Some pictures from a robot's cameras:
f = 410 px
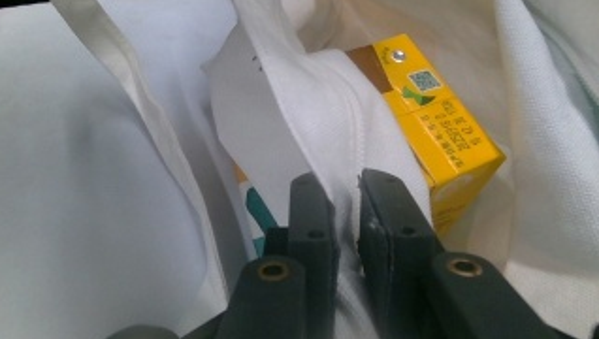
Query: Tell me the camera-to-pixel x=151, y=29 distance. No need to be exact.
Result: Approximately 333 mm.
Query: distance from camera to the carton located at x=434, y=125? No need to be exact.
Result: Approximately 127 mm.
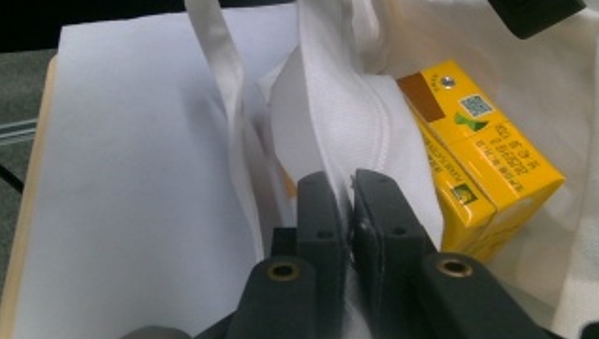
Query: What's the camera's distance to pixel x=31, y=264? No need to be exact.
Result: Pixel x=31, y=264 sits about 230 mm away.
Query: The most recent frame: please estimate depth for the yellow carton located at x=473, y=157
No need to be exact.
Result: It's roughly 145 mm from the lens.
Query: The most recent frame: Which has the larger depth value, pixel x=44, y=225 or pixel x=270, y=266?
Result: Pixel x=44, y=225 is deeper.
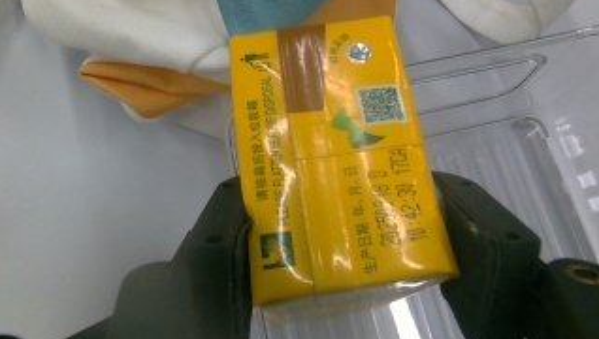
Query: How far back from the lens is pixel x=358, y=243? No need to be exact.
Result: It's 72 mm away.
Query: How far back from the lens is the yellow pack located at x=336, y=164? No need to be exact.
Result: 77 mm.
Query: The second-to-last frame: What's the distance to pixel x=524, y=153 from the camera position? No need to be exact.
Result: Roughly 145 mm from the viewpoint.
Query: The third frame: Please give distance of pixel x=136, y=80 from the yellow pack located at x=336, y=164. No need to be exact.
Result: It's about 127 mm.
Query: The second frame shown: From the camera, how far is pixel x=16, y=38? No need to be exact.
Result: About 1150 mm.
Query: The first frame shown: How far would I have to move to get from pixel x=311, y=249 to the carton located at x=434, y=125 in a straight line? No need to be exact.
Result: Best guess: 71 mm.
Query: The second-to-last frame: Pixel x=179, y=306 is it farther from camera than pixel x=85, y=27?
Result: no
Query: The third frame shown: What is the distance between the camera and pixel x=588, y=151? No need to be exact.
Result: Looks like 208 mm.
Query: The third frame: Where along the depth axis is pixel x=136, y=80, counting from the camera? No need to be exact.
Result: 173 mm, roughly.
